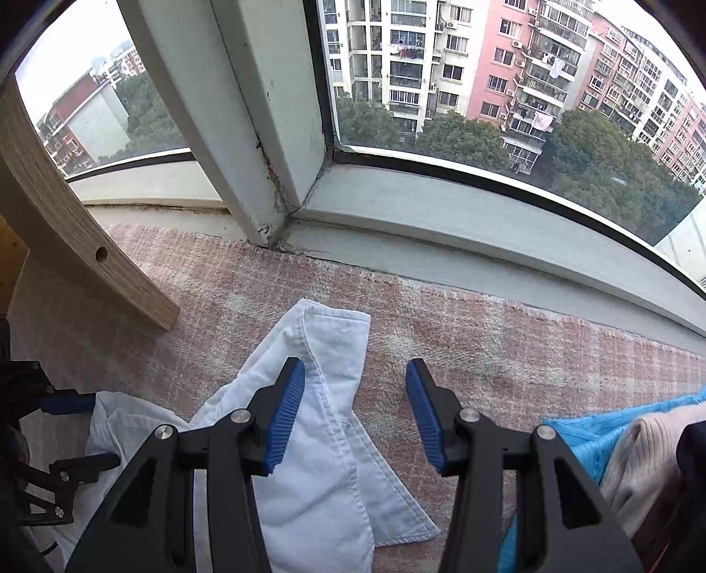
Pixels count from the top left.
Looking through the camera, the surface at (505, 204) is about 14 centimetres away.
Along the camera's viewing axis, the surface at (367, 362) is 13 centimetres out.
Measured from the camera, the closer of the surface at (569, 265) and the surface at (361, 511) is the surface at (361, 511).
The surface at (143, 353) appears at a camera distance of 13 centimetres.
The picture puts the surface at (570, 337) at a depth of 12 centimetres.
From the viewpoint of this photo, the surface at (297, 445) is 11 centimetres away.
